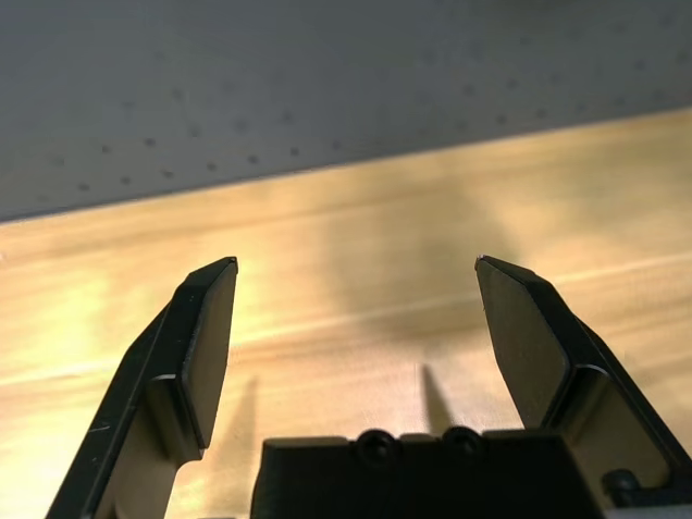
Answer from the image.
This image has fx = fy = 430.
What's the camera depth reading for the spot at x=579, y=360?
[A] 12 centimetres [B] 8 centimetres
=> B
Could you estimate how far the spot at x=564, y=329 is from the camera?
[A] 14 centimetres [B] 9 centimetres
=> B
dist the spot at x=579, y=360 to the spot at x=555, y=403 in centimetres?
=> 1 centimetre
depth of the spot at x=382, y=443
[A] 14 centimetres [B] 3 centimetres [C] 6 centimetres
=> C
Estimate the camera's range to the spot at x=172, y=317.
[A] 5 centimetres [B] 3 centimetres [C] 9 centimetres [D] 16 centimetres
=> C
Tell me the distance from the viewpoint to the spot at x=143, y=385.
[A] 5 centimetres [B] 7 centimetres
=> B
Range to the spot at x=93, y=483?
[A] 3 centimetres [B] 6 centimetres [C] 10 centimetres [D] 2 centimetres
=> B
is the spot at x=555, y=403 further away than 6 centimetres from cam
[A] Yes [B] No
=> A
